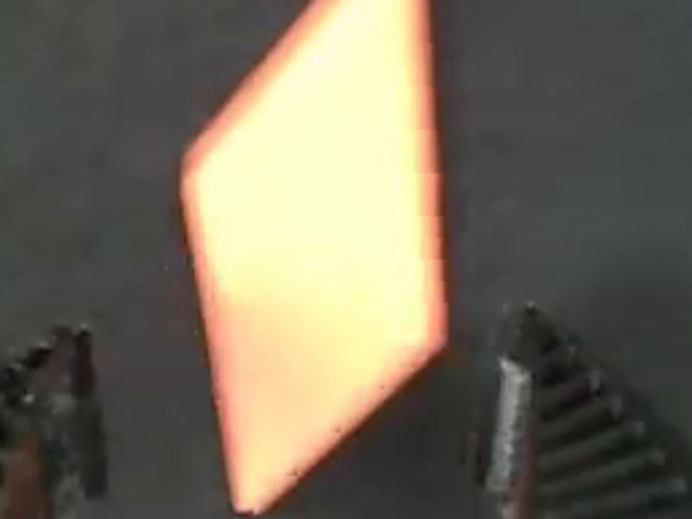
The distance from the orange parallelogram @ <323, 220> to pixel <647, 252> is 40 millimeters.
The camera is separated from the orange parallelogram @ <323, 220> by 138 millimeters.
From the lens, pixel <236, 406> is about 152 millimeters away.
